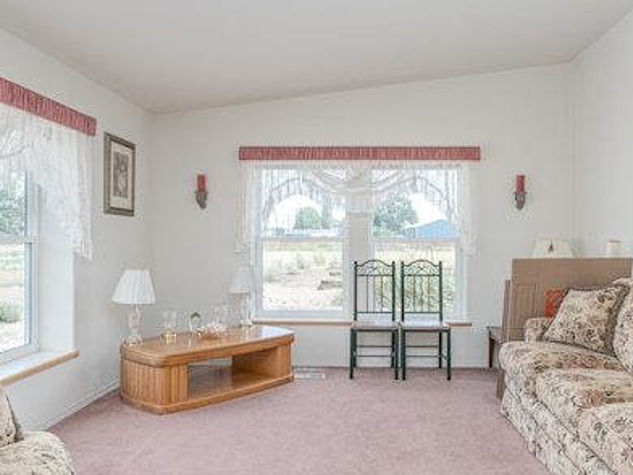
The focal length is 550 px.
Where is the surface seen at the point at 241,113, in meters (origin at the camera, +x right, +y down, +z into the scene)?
(-0.64, -1.07, 4.81)

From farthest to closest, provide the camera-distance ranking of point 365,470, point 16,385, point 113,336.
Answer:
point 113,336
point 16,385
point 365,470

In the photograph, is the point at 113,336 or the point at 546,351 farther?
the point at 113,336

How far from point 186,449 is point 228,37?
231cm

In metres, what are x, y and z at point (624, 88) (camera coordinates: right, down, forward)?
(2.13, -1.03, 3.59)

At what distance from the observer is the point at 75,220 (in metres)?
3.62

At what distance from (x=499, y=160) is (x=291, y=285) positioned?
2.11 meters

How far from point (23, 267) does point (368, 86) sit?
2.88 m

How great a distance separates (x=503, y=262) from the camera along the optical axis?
4580mm

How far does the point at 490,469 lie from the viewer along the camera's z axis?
260cm

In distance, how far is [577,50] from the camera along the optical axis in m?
4.17

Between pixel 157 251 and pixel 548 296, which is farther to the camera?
pixel 157 251

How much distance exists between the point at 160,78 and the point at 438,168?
231cm

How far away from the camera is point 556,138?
14.9ft

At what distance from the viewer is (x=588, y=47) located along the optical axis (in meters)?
4.10

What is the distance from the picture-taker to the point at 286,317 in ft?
15.9

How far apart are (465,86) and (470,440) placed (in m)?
2.93

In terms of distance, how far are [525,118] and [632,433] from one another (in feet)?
10.8

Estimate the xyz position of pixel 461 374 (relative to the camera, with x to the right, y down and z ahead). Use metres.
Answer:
(1.19, 1.12, 4.42)

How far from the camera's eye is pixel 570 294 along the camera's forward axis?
3.36 metres

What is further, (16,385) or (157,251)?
(157,251)

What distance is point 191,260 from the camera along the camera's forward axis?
4.85 metres

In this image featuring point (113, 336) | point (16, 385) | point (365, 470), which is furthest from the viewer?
point (113, 336)
